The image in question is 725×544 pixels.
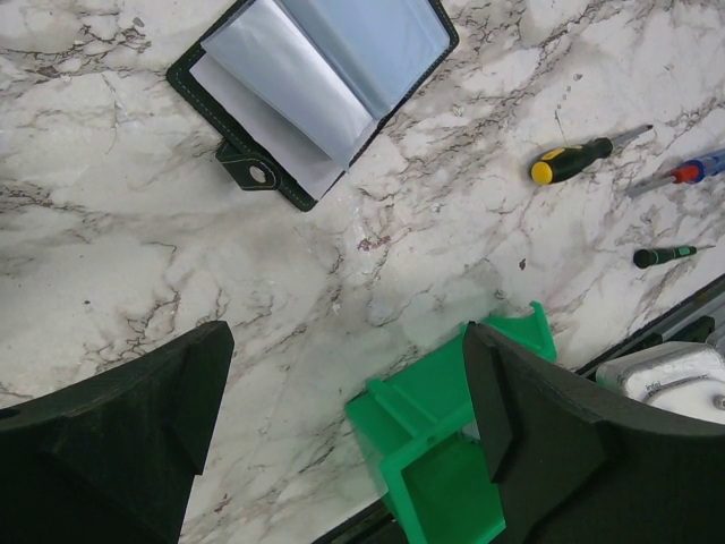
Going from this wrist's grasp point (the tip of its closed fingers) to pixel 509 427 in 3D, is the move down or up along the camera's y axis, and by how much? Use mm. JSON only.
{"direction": "down", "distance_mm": 17}

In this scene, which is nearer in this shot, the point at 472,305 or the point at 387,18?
the point at 387,18

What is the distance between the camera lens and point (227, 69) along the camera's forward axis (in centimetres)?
23.5

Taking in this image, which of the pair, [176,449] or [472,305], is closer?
[176,449]

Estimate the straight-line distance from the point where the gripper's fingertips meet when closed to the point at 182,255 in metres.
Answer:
0.143

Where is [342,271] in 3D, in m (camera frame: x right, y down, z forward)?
(-0.016, -0.004, 0.299)

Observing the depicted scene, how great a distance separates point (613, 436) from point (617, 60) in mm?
412

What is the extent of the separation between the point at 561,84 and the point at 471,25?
98mm

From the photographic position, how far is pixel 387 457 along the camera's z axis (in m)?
0.259

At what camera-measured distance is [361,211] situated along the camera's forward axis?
0.968ft

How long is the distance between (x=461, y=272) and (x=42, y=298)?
0.269 metres

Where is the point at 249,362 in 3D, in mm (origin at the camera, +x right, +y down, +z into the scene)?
(-75, 54, 284)

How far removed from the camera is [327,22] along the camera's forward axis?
249mm

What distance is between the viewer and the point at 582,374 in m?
0.453

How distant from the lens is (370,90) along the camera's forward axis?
0.266 meters

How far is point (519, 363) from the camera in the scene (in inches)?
4.08

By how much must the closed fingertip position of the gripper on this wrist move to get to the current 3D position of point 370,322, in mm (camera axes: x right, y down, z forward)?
(10, 13, 170)

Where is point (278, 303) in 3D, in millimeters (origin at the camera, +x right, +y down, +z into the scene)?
(-56, 16, 283)

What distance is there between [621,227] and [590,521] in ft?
1.387

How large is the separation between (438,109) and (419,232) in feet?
0.281

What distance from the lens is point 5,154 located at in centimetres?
20.4

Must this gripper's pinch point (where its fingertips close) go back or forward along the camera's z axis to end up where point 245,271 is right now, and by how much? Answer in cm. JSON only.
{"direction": "forward", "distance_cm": 12.0}

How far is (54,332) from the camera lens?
230 millimetres

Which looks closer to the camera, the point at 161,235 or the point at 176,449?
the point at 176,449

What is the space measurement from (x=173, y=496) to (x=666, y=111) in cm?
50.1

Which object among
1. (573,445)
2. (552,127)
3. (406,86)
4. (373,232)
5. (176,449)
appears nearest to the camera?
(573,445)

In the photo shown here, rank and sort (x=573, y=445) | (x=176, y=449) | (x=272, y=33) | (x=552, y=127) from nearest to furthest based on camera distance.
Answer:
(x=573, y=445) < (x=176, y=449) < (x=272, y=33) < (x=552, y=127)
